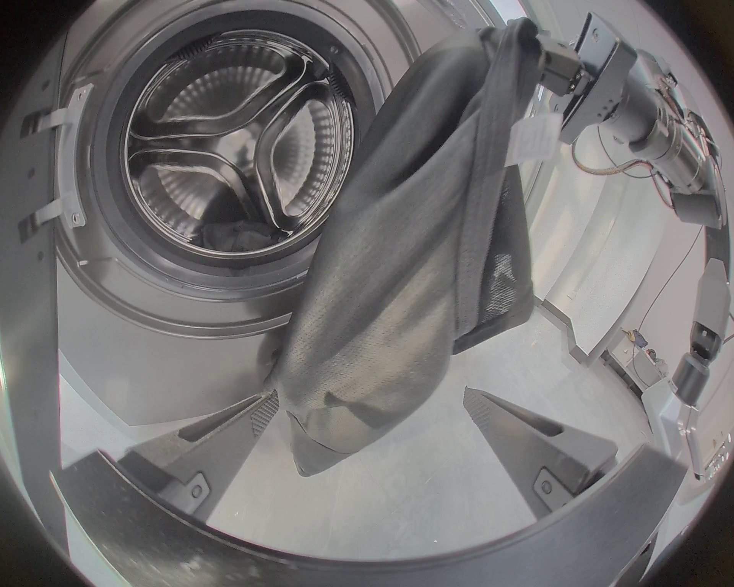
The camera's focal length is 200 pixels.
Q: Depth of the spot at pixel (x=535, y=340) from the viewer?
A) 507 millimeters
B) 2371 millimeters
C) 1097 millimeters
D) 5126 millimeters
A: C)
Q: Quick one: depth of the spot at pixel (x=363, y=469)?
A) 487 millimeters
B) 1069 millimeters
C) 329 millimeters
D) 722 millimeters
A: C)
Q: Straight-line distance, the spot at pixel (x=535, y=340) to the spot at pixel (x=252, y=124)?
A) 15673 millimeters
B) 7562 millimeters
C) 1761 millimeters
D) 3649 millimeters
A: C)
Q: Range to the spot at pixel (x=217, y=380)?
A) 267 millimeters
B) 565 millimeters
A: A)
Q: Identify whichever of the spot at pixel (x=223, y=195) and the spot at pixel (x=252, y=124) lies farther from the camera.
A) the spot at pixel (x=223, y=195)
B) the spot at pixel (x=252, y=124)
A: A)
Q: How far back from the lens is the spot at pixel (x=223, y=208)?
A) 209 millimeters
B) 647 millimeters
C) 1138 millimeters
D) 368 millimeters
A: D)
